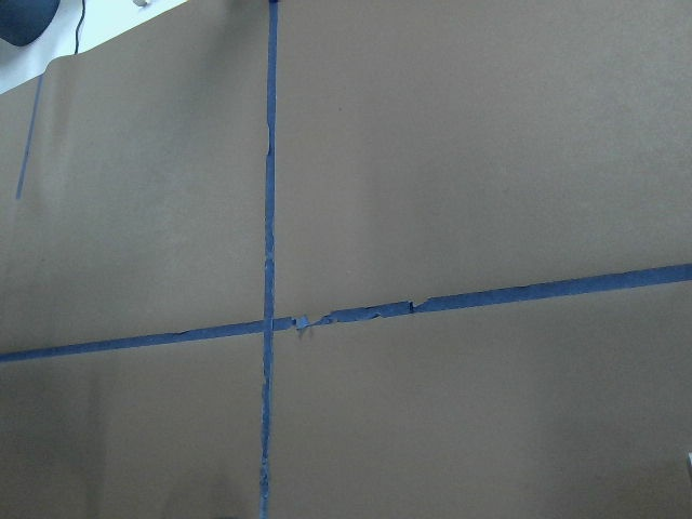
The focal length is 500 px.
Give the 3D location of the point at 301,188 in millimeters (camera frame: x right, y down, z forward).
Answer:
(-41, -61, 444)

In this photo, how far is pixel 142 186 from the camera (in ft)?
1.78

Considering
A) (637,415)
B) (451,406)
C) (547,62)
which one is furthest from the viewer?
(547,62)

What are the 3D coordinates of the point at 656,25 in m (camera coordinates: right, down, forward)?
(0.213, -0.160, 0.341)

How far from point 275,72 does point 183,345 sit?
0.912ft

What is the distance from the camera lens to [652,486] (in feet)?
0.90

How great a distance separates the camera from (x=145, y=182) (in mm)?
543

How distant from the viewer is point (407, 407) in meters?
0.35

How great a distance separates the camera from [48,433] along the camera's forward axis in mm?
509

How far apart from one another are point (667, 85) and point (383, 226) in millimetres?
214

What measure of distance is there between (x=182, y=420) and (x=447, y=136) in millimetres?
327

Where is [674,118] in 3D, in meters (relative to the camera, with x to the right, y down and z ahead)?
(0.210, -0.090, 0.321)

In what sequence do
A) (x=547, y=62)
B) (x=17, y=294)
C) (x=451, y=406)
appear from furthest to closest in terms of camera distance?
(x=17, y=294), (x=547, y=62), (x=451, y=406)

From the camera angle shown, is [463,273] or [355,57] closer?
[463,273]

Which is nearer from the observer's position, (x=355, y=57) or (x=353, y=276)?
(x=353, y=276)

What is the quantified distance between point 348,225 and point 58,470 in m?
0.38

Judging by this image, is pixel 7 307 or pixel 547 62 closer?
pixel 547 62

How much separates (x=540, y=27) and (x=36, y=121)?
2.126ft

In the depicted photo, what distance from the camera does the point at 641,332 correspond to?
29.8 cm

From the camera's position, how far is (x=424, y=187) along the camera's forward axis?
0.39 metres

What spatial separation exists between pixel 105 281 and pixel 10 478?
22.6 cm

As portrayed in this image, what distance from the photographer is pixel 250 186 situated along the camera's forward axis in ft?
1.55

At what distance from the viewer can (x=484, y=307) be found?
344mm
